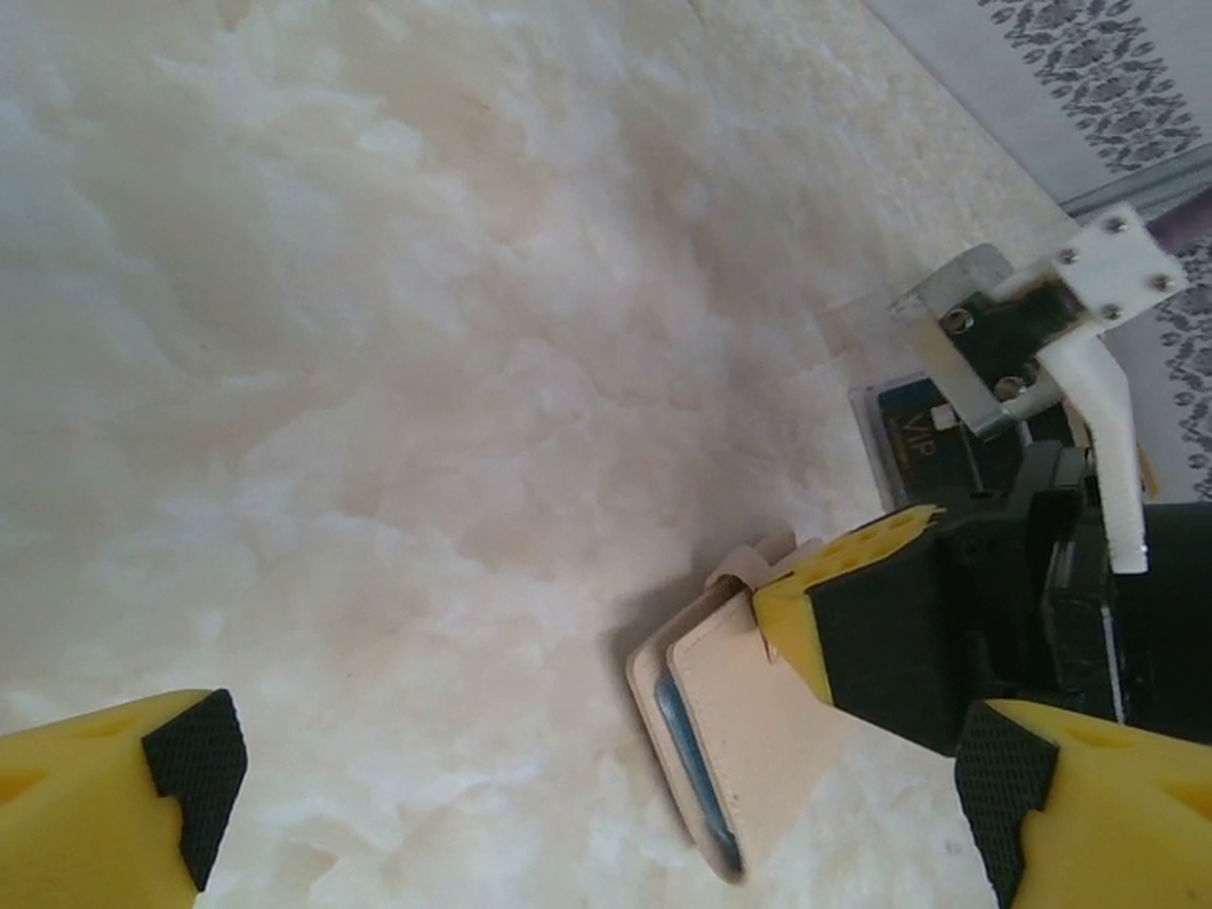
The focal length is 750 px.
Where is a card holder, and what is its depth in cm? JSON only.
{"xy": [739, 728], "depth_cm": 22.7}
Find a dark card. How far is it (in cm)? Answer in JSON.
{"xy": [923, 430], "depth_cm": 34.5}
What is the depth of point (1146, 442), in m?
0.70
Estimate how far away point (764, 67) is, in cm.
36.6
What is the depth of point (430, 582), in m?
0.19
